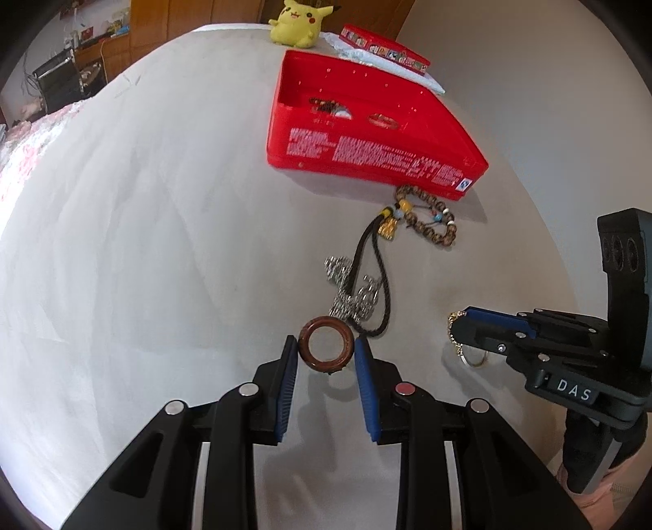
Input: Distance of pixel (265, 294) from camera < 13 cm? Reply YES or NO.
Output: NO
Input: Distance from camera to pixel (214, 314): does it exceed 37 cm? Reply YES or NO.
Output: NO
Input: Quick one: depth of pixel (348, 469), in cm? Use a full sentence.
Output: The camera sees pixel (348, 469) at a depth of 12.8 cm.
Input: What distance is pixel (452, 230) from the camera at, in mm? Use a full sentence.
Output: In camera coordinates, pixel (452, 230) has a depth of 240 mm.
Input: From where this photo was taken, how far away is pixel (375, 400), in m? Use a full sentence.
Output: The estimated depth of pixel (375, 400) from the camera is 0.075 m.
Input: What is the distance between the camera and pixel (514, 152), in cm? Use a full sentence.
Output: In camera coordinates, pixel (514, 152) has a depth of 72.4 cm.
